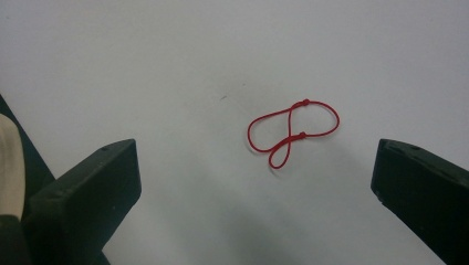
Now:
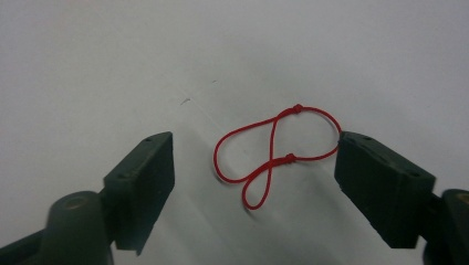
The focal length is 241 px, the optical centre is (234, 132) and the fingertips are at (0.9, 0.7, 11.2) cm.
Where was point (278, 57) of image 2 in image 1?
[290, 68]
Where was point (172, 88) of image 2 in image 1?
[212, 89]
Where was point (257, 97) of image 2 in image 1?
[276, 95]
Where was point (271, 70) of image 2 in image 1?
[285, 76]
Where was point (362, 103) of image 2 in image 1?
[352, 98]
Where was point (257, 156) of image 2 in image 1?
[278, 134]
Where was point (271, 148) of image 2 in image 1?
[289, 128]
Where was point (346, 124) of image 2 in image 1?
[342, 112]
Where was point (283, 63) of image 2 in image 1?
[294, 72]
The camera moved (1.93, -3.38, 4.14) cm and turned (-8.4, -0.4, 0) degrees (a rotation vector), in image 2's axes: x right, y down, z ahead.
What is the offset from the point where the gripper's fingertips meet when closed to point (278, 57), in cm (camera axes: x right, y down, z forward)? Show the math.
Match in image 1: (290, 68)
Lens distortion: small
Corrected for the turn = (290, 68) rotated by (8.4, 0.4, 0) degrees = (295, 28)
Disparity in y = 28 - 57 = -29 px
Pixels from centre = 28 - 132 = -104 px
Depth = (focal length * move down - pixels from centre * move ahead) / disparity = (241 * (-3.38) - (-104) * 4.14) / (-29) = (-814.58 - (-430.56)) / (-29) = -384.02 / (-29) = 13.2 cm
Right of the camera = (x - centre x) * depth / focal length = (278 - 234) * 13.2 / 241 = 2.4 cm
Down from the camera = (y - centre y) * depth / focal length = (57 - 132) * 13.2 / 241 = -4.1 cm
From the fingertips = (right, down, depth) - fingertips = (2.4, -4.1, 13.2) - (0.9, 0.7, 11.2) = (1.5, -4.8, 2.0) cm
Between the fingers? no
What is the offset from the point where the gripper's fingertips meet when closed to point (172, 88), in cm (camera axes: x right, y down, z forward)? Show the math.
Match in image 1: (212, 89)
Lens distortion: small
Corrected for the turn = (212, 89) rotated by (8.4, 0.4, 0) degrees = (213, 51)
Disparity in x = 213 - 172 = 41 px
Pixels from centre = 213 - 234 = -21 px
Depth = (focal length * move right - pixels from centre * move ahead) / disparity = (241 * 1.93 - (-21) * 4.14) / 41 = (465.13 - (-86.94)) / 41 = 552.07 / 41 = 13.5 cm
Right of the camera = (x - centre x) * depth / focal length = (172 - 234) * 13.5 / 241 = -3.5 cm
Down from the camera = (y - centre y) * depth / focal length = (88 - 132) * 13.5 / 241 = -2.5 cm
From the fingertips = (right, down, depth) - fingertips = (-3.5, -2.5, 13.5) - (0.9, 0.7, 11.2) = (-4.4, -3.2, 2.3) cm
Between the fingers? no
